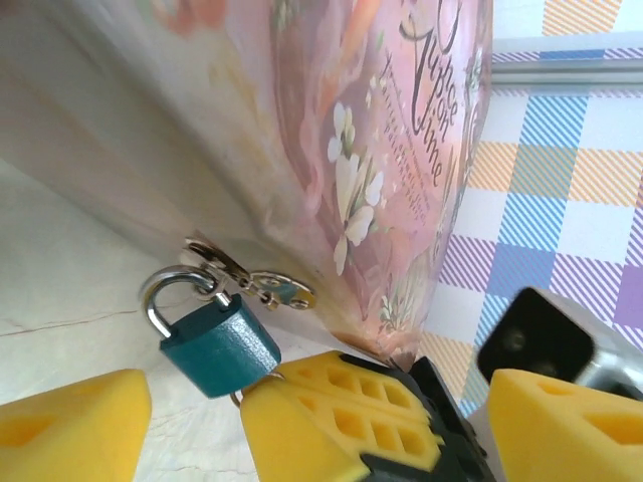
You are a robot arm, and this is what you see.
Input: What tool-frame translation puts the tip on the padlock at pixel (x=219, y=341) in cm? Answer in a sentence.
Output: I can touch the padlock at pixel (x=219, y=341) with my fingertips by moving 2.6 cm left, 0.5 cm up and 1.2 cm forward.
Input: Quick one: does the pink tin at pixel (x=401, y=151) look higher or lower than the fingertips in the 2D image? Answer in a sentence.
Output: The pink tin at pixel (x=401, y=151) is higher in the 2D image.
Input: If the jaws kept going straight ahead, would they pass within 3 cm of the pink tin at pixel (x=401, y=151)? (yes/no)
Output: No.
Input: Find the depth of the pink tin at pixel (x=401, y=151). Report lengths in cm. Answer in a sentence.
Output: From the lens, the pink tin at pixel (x=401, y=151) is about 10.9 cm away.
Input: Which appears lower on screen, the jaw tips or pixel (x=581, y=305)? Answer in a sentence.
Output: The jaw tips are lower in the picture.
